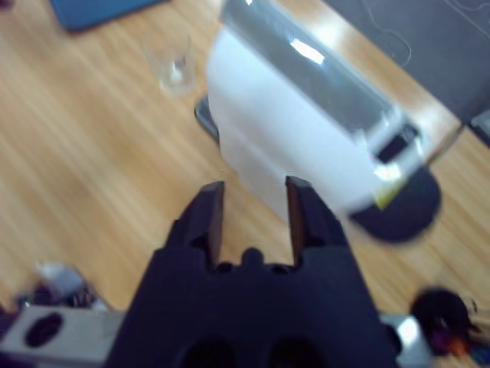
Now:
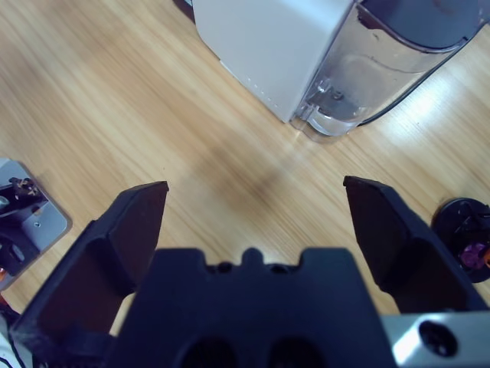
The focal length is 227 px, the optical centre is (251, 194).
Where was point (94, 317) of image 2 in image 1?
on the gripper
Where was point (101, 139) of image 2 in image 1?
[141, 245]
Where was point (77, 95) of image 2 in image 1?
[121, 207]
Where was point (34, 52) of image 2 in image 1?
[81, 166]
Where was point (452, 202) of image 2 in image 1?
[427, 293]
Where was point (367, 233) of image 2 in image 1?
on the gripper
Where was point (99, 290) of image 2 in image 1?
on the gripper
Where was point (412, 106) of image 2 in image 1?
hidden
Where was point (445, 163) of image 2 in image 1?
[422, 256]
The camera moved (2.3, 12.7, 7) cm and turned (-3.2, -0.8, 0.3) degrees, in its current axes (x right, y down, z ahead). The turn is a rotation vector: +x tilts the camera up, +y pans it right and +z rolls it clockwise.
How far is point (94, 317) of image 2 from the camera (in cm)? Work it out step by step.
Match in image 1: it moves with the camera, so can't triangulate
Depth by eye ≈ 6.9 cm
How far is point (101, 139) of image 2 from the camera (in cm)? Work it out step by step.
Match in image 1: (141, 245)
Lens distortion: small
With the camera's turn undone = (141, 245) rotated by (3.2, 0.8, -0.3) degrees = (146, 232)
Disparity in y = 232 − 139 = 93 px
Pixels from centre = 232 − 194 = 38 px
Depth = (focal length × move down − pixels from centre × move ahead) / disparity = (227 × 12.7 − 38 × 7) / 93 = (2882.9 − 266) / 93 = 2616.9 / 93 = 28.1 cm
